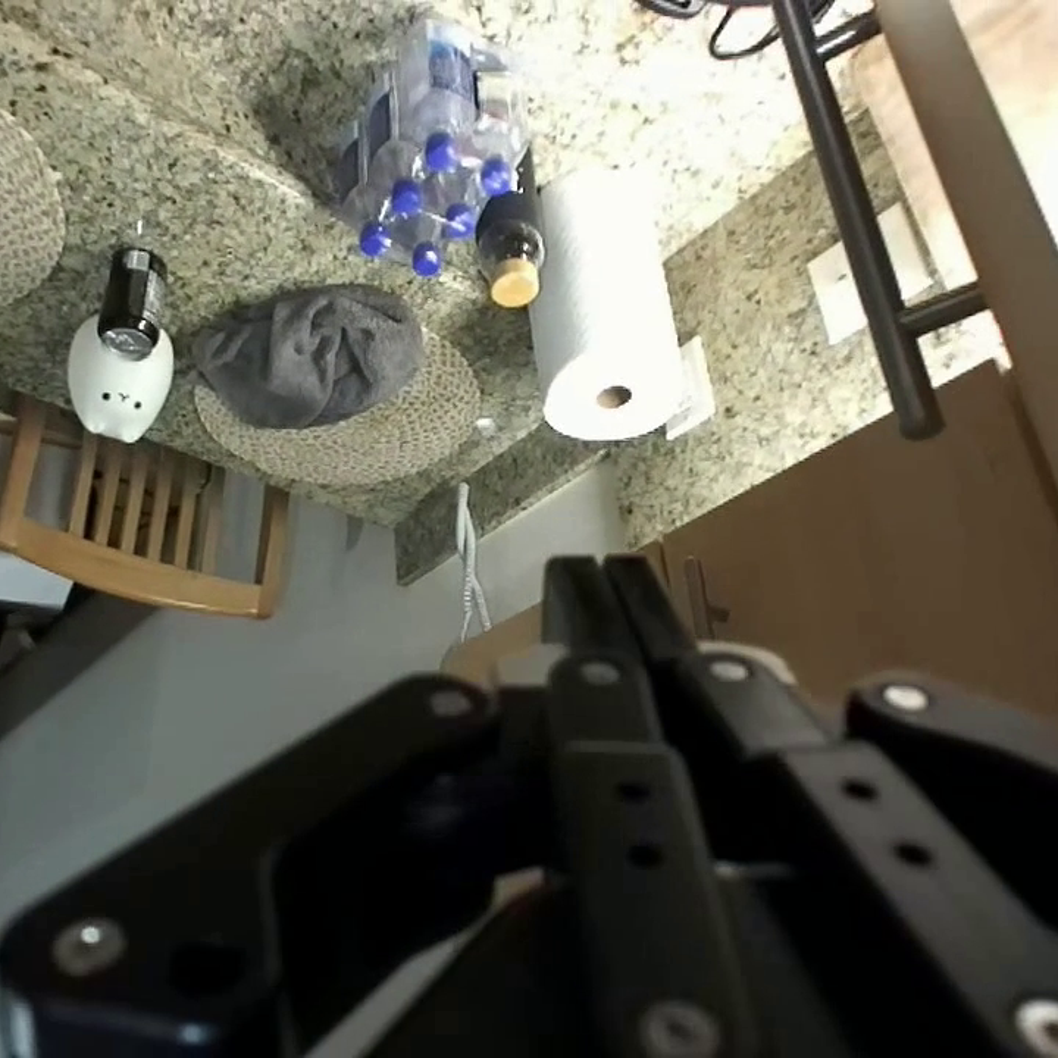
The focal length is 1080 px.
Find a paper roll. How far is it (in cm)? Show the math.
Position in the image: (612, 293)
Endpoints: (580, 172), (621, 441)
Size in pixels = √((621 − 580)² + (441 − 172)²) = 272 px
Real size ≈ 31.4 cm
Depth = focal length × real size ÷ size in pixels = 1080 × 31.4 ÷ 272 = 124.7 cm
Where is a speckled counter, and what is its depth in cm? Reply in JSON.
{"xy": [175, 160], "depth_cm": 109.1}
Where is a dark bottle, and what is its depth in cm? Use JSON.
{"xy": [510, 222], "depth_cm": 110.6}
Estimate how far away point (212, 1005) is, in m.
0.086
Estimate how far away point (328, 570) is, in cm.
184.6
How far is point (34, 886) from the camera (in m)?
2.422
